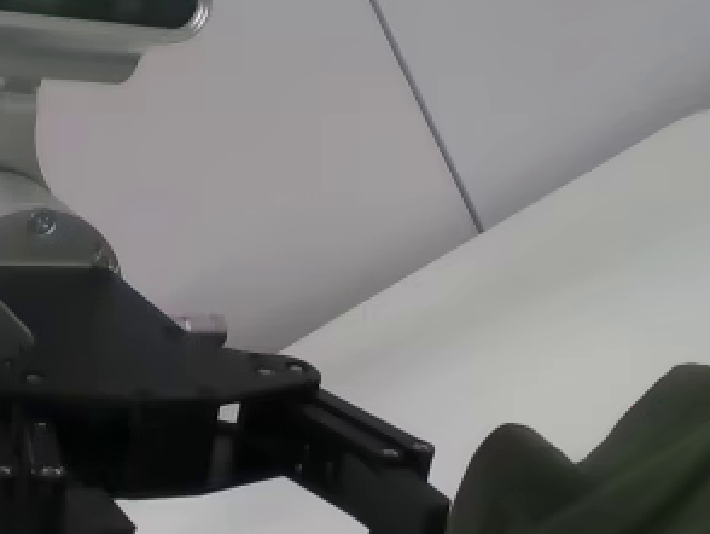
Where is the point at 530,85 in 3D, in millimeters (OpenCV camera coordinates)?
(106, -110, 896)

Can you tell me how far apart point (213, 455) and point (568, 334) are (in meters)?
0.352

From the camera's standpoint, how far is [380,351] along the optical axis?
0.789m

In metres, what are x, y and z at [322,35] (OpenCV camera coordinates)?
(-0.019, -0.135, 0.846)

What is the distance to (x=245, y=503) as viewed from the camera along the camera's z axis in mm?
699

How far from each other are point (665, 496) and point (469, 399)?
0.170 m

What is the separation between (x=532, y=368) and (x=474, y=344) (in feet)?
0.194

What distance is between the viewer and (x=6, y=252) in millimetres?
424

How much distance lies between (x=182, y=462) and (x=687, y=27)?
628 millimetres

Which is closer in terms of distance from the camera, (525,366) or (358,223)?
(525,366)

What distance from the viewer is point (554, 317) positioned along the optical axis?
2.398 feet

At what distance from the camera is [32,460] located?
0.337m

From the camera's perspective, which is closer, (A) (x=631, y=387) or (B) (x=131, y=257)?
(A) (x=631, y=387)

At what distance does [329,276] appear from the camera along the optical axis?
2.901 ft

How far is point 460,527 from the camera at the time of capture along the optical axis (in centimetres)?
58.3

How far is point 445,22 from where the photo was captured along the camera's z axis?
0.870 meters

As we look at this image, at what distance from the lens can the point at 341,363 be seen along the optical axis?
799mm

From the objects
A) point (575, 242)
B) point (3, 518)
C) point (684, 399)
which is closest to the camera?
point (3, 518)

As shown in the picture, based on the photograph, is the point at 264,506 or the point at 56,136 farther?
the point at 56,136

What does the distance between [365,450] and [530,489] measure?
20.9 centimetres

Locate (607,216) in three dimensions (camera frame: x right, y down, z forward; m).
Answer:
(0.139, -0.028, 0.818)

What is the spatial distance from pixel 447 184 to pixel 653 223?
0.155 metres

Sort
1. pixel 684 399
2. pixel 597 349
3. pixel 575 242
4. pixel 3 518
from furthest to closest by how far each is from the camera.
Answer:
pixel 575 242 → pixel 597 349 → pixel 684 399 → pixel 3 518
